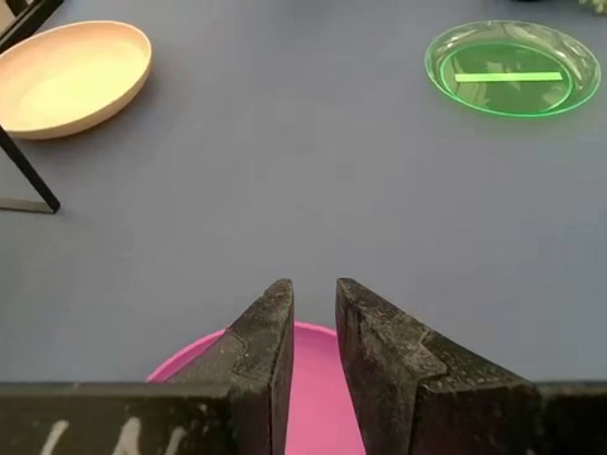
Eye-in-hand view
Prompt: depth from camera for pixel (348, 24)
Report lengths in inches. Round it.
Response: 20 in

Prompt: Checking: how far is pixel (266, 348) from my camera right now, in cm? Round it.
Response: 7 cm

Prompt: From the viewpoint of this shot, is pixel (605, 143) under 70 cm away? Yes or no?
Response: Yes

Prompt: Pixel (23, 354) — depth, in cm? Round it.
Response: 28 cm

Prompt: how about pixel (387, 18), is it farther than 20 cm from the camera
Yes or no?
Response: Yes

